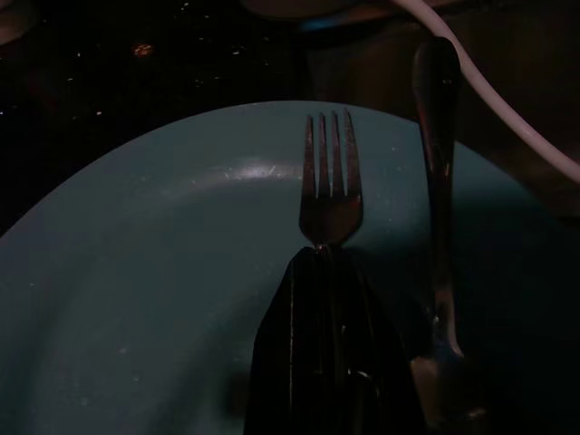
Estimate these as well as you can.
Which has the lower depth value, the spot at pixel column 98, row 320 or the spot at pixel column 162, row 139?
The spot at pixel column 98, row 320 is nearer the lens.
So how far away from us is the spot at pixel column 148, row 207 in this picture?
0.144 m from the camera.
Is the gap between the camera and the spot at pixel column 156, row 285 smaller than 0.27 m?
yes
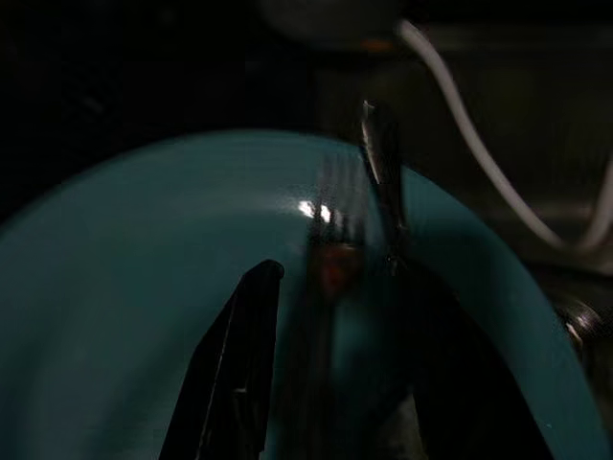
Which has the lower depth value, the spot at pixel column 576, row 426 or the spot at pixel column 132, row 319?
The spot at pixel column 576, row 426 is nearer the lens.
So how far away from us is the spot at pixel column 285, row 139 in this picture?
0.165 m from the camera.
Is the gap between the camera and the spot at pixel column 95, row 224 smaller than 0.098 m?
no
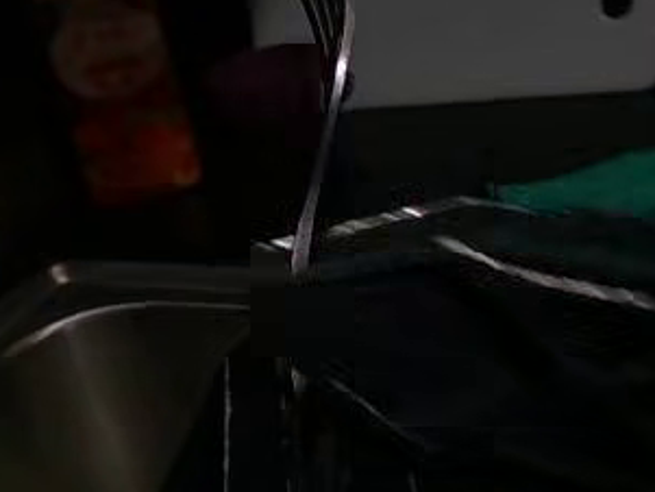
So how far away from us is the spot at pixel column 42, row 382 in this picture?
0.536 m from the camera.
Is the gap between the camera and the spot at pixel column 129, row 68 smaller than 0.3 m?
no
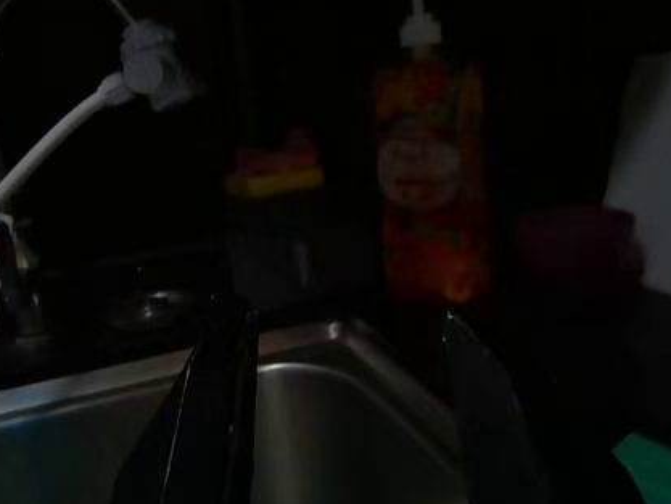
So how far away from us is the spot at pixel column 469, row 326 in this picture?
0.097 m from the camera.
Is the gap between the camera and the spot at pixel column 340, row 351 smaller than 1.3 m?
yes
